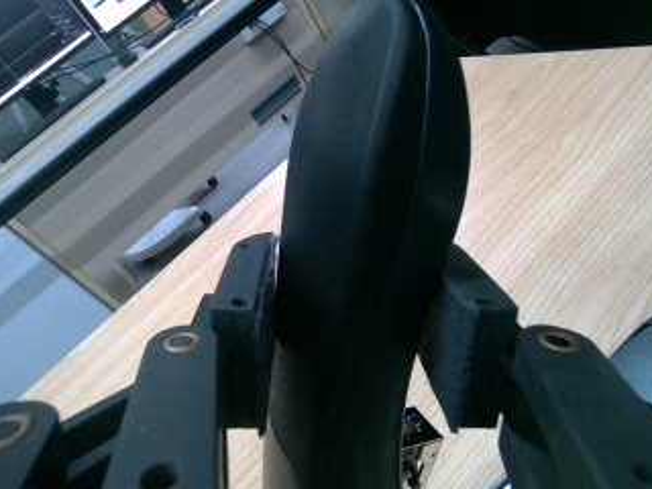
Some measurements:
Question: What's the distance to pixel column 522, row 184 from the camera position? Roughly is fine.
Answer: ~14in

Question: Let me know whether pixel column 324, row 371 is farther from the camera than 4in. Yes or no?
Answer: no

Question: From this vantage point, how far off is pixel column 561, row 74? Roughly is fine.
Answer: ~17in

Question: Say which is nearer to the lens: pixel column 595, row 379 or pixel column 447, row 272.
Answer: pixel column 595, row 379

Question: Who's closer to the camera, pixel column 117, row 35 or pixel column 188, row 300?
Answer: pixel column 188, row 300

